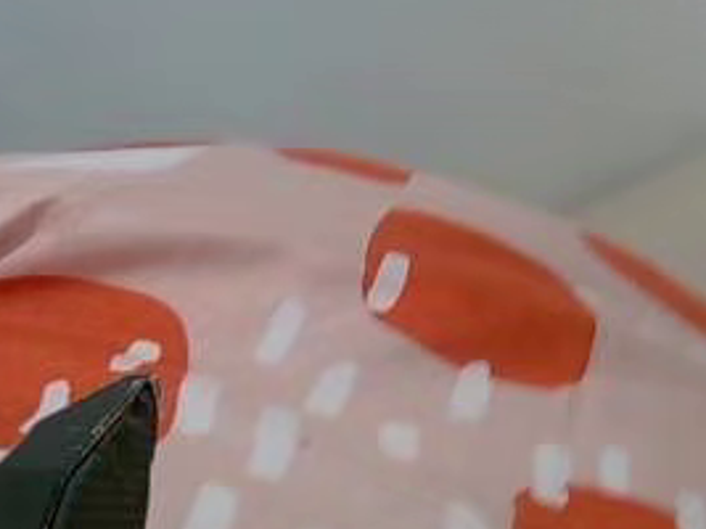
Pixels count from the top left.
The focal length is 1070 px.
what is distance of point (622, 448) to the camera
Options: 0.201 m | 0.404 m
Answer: 0.201 m
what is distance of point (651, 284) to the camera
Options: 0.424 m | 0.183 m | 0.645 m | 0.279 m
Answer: 0.279 m
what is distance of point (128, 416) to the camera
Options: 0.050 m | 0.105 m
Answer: 0.105 m
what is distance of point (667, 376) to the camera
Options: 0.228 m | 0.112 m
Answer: 0.228 m
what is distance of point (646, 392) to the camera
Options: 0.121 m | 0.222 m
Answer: 0.222 m
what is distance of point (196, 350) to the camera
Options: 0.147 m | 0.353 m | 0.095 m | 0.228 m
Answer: 0.228 m
